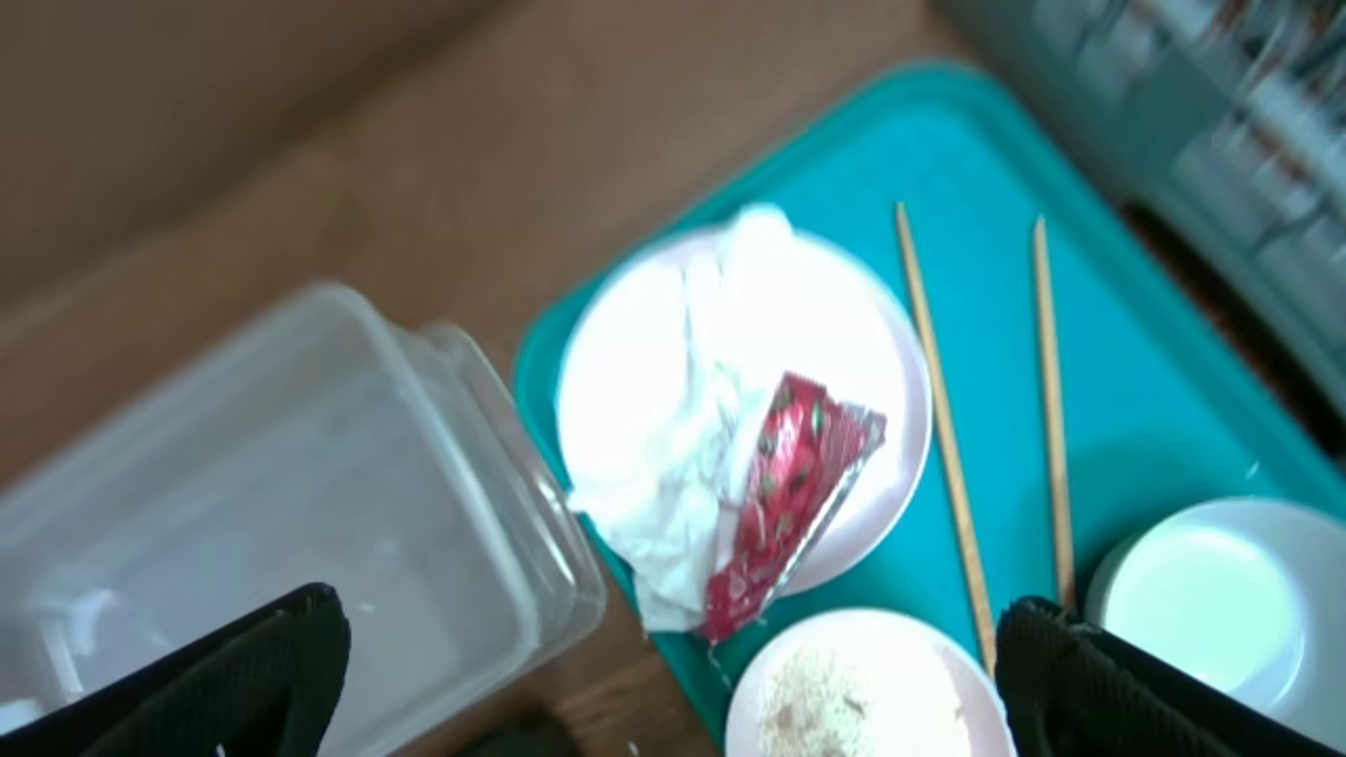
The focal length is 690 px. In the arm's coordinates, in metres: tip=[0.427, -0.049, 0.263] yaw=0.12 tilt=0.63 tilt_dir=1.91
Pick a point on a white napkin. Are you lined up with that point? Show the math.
White napkin: at (665, 512)
Going straight down, the gripper lands at: (748, 526)
Gap right in the image ≈ -0.042 m
Gap up in the image ≈ 0.006 m
Image right, in the arm's axes = (cos(yaw), sin(yaw)) = (cos(0.12), sin(0.12)) = (0.993, 0.120)
Image up, in the arm's axes = (-sin(yaw), cos(yaw)) = (-0.120, 0.993)
Move = gap right * image right + gap up * image up = -0.042 * (0.993, 0.120) + 0.006 * (-0.120, 0.993) = (-0.042, 0.001) m
Goal = tip + move = (0.427, -0.049) + (-0.042, 0.001) = (0.385, -0.048) m
Distance to move = sqrt((-0.042)^2 + 0.001^2) = 0.042 m
Lined up (within 0.02 m)? 0.042 >= 0.02, so no
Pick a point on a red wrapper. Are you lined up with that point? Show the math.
Red wrapper: at (821, 438)
Going straight down, the gripper lands at: (748, 526)
Gap right in the image ≈ 0.036 m
Gap up in the image ≈ 0.042 m
Image right, in the arm's axes = (cos(yaw), sin(yaw)) = (cos(0.12), sin(0.12)) = (0.993, 0.120)
Image up, in the arm's axes = (-sin(yaw), cos(yaw)) = (-0.120, 0.993)
Move = gap right * image right + gap up * image up = 0.036 * (0.993, 0.120) + 0.042 * (-0.120, 0.993) = (0.031, 0.046) m
Goal = tip + move = (0.427, -0.049) + (0.031, 0.046) = (0.458, -0.003) m
Distance to move = sqrt(0.031^2 + 0.046^2) = 0.055 m
Lined up (within 0.02 m)? 0.055 >= 0.02, so no
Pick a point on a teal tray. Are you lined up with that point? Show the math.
Teal tray: at (1185, 438)
Going straight down, the gripper lands at: (748, 526)
Gap right in the image ≈ 0.211 m
Gap up in the image ≈ 0.042 m
Image right, in the arm's axes = (cos(yaw), sin(yaw)) = (cos(0.12), sin(0.12)) = (0.993, 0.120)
Image up, in the arm's axes = (-sin(yaw), cos(yaw)) = (-0.120, 0.993)
Move = gap right * image right + gap up * image up = 0.211 * (0.993, 0.120) + 0.042 * (-0.120, 0.993) = (0.204, 0.067) m
Goal = tip + move = (0.427, -0.049) + (0.204, 0.067) = (0.631, 0.018) m
Distance to move = sqrt(0.204^2 + 0.067^2) = 0.215 m
Lined up (within 0.02 m)? 0.215 >= 0.02, so no
